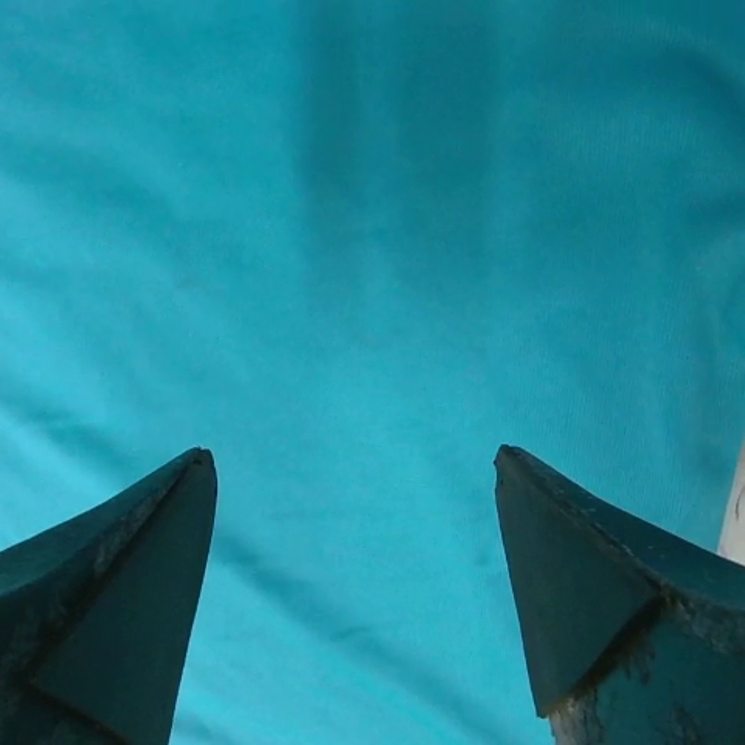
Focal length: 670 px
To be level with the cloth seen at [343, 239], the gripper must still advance 8.5 cm.
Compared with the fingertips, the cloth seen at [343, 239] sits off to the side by 0.3 cm to the left.
